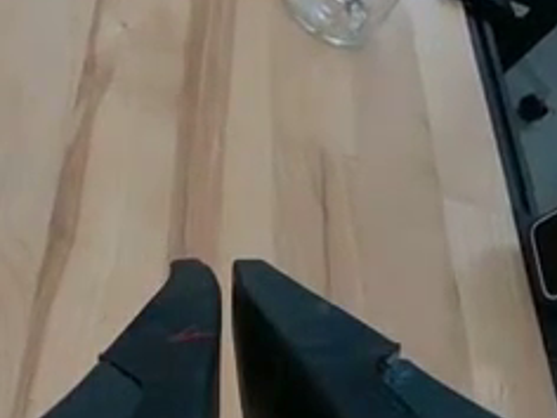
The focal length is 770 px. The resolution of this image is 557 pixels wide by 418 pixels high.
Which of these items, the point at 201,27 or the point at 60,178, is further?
the point at 201,27

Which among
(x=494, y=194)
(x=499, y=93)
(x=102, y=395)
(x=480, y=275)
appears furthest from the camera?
(x=499, y=93)

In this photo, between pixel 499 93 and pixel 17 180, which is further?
pixel 499 93

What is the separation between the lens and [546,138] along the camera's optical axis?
7.453ft

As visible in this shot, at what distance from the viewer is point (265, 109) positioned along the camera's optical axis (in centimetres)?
37.3

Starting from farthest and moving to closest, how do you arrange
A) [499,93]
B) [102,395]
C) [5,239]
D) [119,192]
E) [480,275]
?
[499,93]
[480,275]
[119,192]
[5,239]
[102,395]

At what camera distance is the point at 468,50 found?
1.619 feet

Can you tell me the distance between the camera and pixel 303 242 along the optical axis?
0.338 m

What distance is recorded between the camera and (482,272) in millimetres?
382

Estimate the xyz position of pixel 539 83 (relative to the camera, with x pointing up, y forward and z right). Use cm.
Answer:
(37.7, 242.2, 76.0)

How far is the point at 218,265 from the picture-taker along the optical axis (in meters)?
0.309

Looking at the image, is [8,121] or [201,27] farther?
[201,27]

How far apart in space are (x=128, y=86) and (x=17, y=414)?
0.158 m

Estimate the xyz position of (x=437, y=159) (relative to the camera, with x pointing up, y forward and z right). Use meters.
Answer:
(0.026, 0.416, 0.080)

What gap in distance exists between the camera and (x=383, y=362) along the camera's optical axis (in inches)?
3.03

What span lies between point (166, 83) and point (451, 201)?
6.11 inches

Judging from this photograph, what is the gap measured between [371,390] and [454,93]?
0.407 m

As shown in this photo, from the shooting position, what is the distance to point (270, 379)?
0.280 feet

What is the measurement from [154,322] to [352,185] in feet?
0.965

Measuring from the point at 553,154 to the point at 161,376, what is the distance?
2.303m

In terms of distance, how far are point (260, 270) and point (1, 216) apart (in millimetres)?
197

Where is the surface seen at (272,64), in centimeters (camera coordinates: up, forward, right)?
(7.4, 39.5, -0.5)

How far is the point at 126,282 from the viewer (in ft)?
0.932
